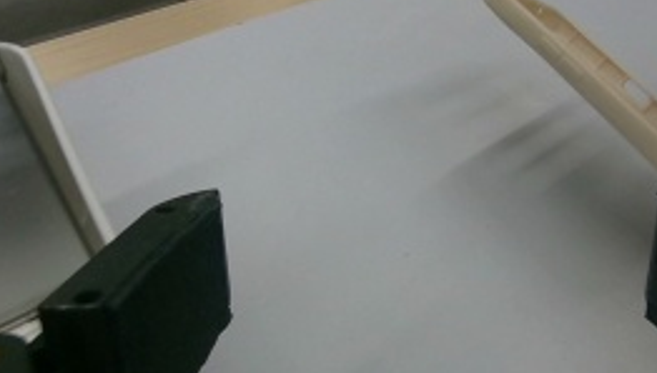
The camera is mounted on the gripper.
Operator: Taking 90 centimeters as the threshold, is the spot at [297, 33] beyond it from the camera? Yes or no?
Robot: no
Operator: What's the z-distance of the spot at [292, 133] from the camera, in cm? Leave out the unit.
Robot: 33.6
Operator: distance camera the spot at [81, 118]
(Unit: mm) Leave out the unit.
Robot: 349
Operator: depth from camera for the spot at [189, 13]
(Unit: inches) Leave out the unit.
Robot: 19.0
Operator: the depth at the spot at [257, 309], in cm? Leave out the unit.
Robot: 25.0
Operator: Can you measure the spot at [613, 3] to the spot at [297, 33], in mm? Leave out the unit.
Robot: 280
